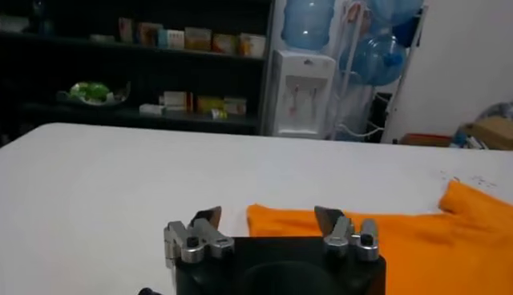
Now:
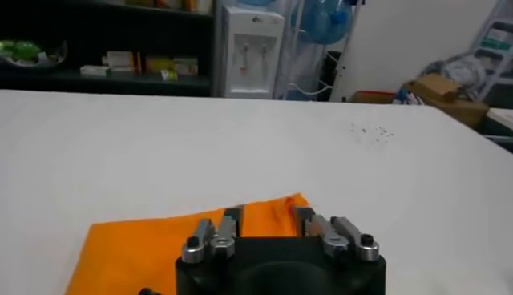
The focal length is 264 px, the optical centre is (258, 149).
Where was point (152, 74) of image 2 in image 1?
[203, 113]
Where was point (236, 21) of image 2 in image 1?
[288, 64]
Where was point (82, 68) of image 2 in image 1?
[141, 107]
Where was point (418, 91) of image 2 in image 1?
[480, 135]
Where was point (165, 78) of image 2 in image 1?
[215, 116]
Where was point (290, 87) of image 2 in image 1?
[339, 128]
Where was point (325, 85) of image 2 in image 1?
[375, 127]
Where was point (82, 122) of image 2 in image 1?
[155, 158]
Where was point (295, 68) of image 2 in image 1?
[342, 109]
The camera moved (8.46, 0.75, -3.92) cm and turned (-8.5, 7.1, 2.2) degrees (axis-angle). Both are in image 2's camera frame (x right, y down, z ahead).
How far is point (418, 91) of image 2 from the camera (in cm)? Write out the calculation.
Same point in image 1: (480, 135)
Lens distortion: small
Corrected for the turn = (480, 135) rotated by (8.5, -7.1, -2.2) degrees = (432, 91)
Parallax in x = 432 - 418 = 14 px
Pixels from centre = 432 - 258 = 174 px
Depth = (focal length * move right - pixels from centre * move ahead) / parallax = (264 * 8.46 - 174 * (-3.92)) / 14 = (2233.44 - (-682.08)) / 14 = 2915.52 / 14 = 208.3 cm
